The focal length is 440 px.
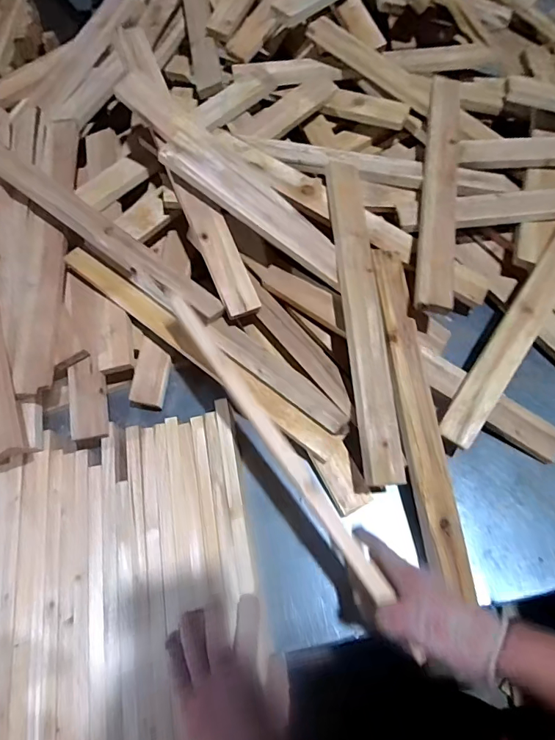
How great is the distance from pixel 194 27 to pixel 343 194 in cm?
55.3

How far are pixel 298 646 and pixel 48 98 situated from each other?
40.08 inches

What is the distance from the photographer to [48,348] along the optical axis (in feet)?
2.11

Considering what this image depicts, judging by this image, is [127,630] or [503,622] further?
[127,630]

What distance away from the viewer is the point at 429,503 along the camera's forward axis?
571 millimetres

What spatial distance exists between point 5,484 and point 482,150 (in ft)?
3.17

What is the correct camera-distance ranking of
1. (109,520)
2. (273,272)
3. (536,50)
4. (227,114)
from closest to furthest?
(109,520), (273,272), (227,114), (536,50)

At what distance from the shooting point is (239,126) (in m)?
0.80

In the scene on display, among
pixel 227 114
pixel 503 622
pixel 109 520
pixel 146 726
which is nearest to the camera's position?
pixel 503 622

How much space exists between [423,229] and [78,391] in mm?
578

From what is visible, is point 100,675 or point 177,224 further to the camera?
point 177,224

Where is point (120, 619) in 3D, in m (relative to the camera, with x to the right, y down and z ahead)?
(-0.195, 0.308, 0.543)

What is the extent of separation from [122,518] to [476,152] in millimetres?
849

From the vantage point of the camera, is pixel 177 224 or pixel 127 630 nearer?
pixel 127 630

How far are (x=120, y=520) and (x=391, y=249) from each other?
0.57 metres

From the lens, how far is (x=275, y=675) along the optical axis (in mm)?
501

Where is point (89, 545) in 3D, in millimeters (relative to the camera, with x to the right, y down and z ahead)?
(-249, 234, 583)

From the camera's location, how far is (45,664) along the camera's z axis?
52.5 cm

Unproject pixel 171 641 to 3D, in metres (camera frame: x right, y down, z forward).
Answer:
(-0.124, 0.317, 0.512)

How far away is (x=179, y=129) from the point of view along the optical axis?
646 millimetres

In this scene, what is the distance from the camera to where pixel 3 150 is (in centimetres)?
68.2

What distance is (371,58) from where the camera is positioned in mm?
840

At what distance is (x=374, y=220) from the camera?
71.9 cm
